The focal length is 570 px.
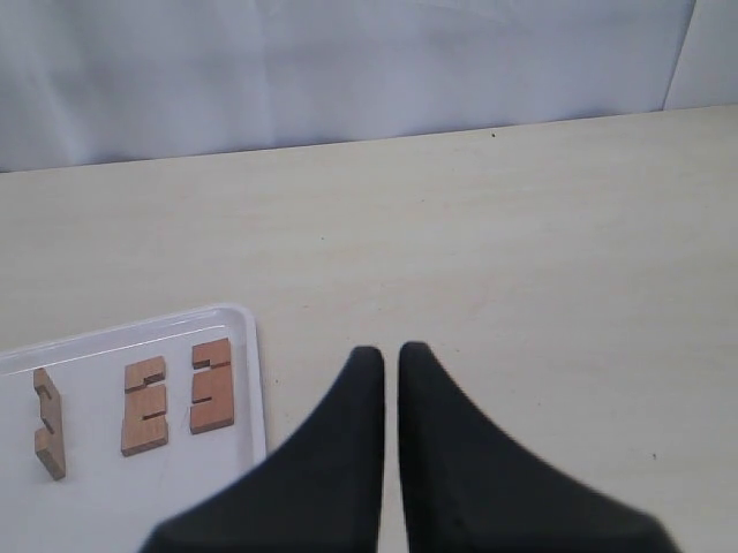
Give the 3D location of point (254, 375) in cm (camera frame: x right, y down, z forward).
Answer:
(-7.5, 8.0, 37.5)

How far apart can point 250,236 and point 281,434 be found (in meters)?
0.241

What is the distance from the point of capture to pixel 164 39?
59.0 centimetres

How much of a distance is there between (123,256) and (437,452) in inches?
20.19

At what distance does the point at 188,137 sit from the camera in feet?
2.218

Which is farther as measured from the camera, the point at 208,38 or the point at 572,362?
the point at 208,38

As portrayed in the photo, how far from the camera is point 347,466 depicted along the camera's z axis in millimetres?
71

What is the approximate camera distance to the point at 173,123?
26.02 inches

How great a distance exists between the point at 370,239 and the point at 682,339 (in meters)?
0.256

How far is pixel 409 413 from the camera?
0.091 meters

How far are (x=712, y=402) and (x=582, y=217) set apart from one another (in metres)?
0.217

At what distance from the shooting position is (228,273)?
48.9cm

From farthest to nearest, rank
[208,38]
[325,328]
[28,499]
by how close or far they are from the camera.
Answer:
[208,38]
[325,328]
[28,499]

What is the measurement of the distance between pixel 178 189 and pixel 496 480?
624 mm

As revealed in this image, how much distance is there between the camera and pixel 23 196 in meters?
0.656

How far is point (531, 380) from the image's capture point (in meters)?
0.359

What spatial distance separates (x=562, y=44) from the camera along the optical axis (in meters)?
0.608

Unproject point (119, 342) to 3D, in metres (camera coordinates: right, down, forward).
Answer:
(-0.184, 0.066, 0.424)

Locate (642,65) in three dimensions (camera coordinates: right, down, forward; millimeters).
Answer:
(302, -207, 629)

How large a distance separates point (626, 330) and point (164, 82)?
1.706 ft

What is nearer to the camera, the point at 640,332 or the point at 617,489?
the point at 617,489

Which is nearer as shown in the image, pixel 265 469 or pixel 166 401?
pixel 265 469

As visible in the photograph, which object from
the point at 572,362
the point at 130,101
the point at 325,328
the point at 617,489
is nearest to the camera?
the point at 617,489
